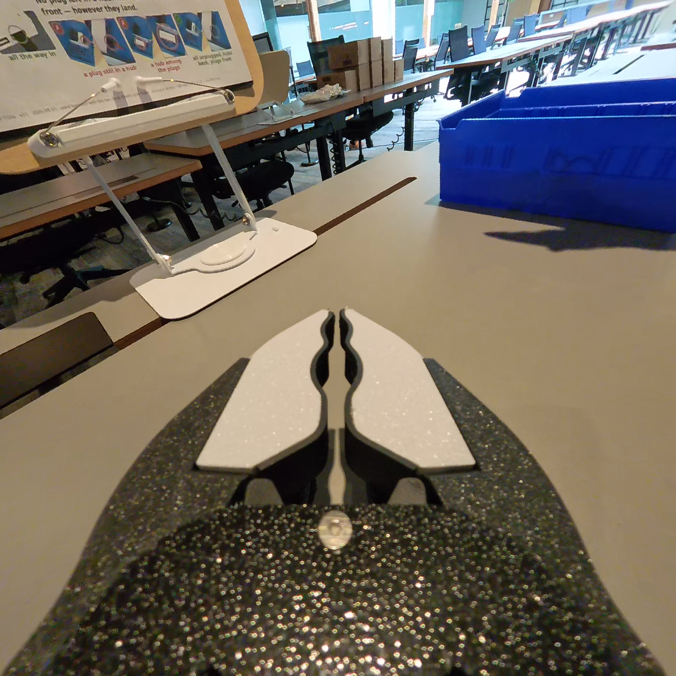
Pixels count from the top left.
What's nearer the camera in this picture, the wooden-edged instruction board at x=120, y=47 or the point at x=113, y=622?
the point at x=113, y=622
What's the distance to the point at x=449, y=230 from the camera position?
367 mm
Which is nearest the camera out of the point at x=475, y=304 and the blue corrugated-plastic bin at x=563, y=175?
the point at x=475, y=304
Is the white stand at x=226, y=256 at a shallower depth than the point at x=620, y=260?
nope
